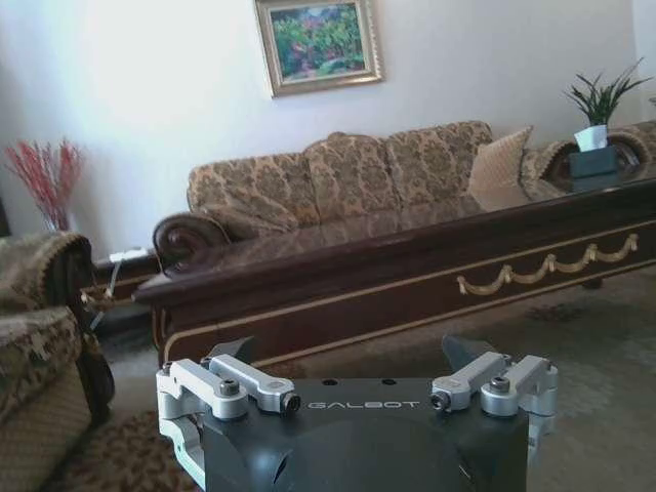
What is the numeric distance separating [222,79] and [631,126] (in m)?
2.253

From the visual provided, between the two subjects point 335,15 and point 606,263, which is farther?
point 335,15

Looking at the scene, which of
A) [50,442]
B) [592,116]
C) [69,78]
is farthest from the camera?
[592,116]

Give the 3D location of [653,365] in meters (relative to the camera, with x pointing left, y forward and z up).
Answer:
(-0.831, 1.019, -0.293)

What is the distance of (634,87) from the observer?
3.119 metres

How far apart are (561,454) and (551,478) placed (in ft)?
0.237

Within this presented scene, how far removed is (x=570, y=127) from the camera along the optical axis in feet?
9.940

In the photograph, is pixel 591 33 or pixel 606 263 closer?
pixel 606 263

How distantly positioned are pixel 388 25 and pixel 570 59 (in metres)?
1.435

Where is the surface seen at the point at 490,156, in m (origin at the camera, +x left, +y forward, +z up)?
(-0.945, 2.341, 0.555)

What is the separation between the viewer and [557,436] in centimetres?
80.6

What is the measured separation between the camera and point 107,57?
2424mm

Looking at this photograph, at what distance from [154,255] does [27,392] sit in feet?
3.269

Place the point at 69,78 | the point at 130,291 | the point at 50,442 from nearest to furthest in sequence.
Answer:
the point at 50,442, the point at 130,291, the point at 69,78

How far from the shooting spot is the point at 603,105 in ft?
8.943

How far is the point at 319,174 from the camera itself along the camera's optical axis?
2.447m

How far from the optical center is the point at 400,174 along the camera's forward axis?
2.505 meters

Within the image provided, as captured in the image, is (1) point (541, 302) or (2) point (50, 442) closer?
(2) point (50, 442)

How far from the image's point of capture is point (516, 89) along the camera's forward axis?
293.0cm

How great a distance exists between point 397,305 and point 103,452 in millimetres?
958

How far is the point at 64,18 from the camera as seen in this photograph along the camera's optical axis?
2.364 m

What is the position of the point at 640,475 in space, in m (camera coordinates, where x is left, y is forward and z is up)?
(-0.542, 0.694, -0.390)

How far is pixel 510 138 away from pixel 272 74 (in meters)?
1.525
